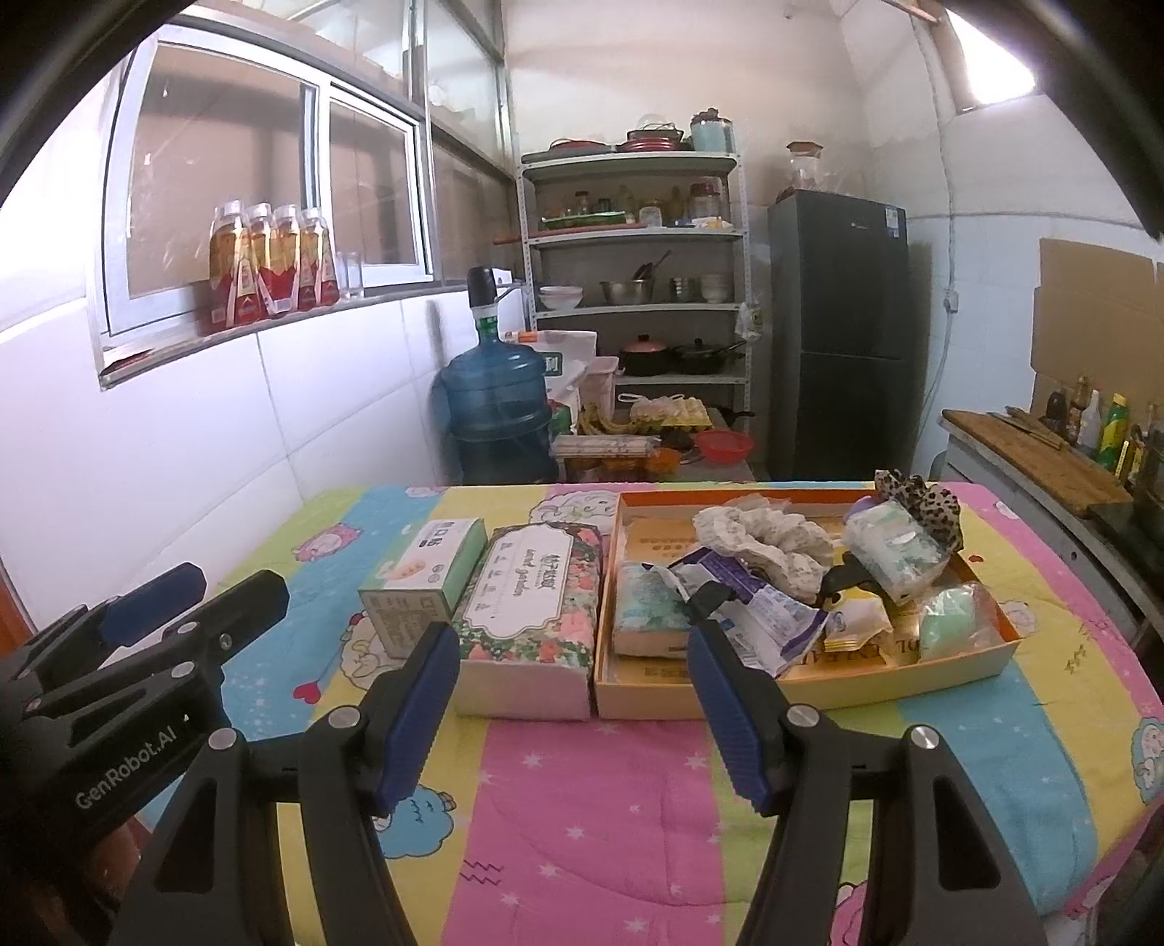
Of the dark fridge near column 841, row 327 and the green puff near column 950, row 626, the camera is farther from the dark fridge.
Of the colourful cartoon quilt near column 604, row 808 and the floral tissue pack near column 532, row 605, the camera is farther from the floral tissue pack.
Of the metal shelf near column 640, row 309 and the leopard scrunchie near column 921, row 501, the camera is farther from the metal shelf.
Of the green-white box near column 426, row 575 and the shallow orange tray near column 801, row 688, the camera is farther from the green-white box.
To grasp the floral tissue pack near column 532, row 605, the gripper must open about 0.082 metres.
